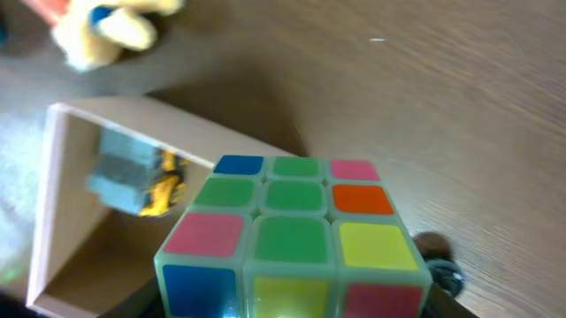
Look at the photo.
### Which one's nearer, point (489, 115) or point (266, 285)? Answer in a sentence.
The closer one is point (266, 285).

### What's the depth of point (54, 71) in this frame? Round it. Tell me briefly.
Looks like 0.30 m.

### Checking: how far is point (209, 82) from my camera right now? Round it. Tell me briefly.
Roughly 0.28 m.

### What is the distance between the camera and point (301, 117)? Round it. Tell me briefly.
Roughly 0.28 m.

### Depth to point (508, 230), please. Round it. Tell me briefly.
Estimated at 0.28 m.

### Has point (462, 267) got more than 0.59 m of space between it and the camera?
no

